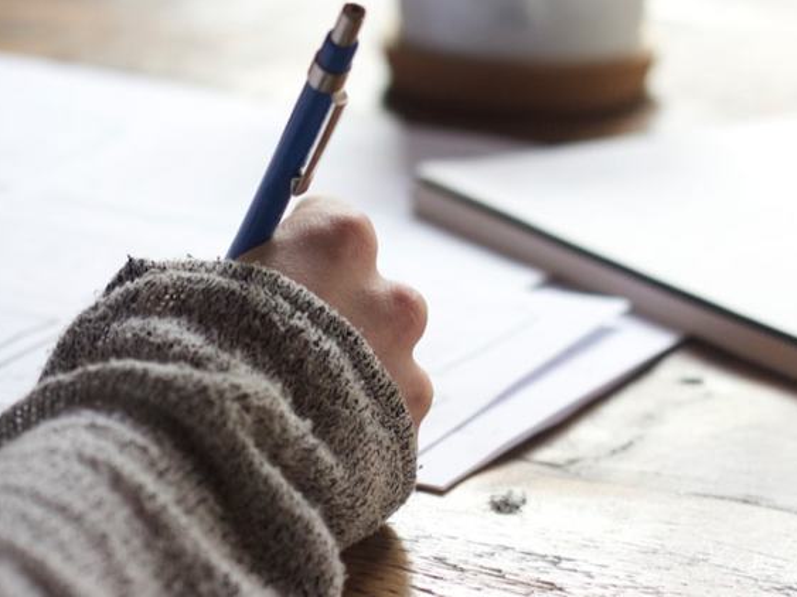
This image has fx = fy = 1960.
- In three-dimensional space, how far apart are the pen clip at (319, 147) and the blue pen at (303, 133), in cm?
- 0.8 cm
- Taking depth into account, what's the distance between the point at (564, 275) and the cork coaster at (518, 94)?
Options: 21.1 cm | 43.4 cm | 89.5 cm | 184.4 cm
- 21.1 cm
- I'm trying to figure out if the pen clip at (319, 147) or the point at (6, 311) is closer to the camera. Which?
Options: the point at (6, 311) | the pen clip at (319, 147)
- the pen clip at (319, 147)
- Quick check: how far is the point at (6, 311) from the point at (497, 85)?
Options: 57.4 cm | 31.4 cm | 17.2 cm
- 31.4 cm
- The blue pen at (303, 133) is how far from the camera?
Options: 36.7 cm | 52.0 cm | 73.8 cm
- 52.0 cm
